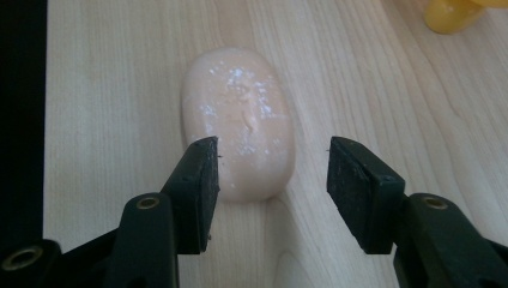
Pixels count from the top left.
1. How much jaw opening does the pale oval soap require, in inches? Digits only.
2.2
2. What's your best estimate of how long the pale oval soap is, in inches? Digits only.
3.3
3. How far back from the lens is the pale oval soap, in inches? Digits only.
5.3
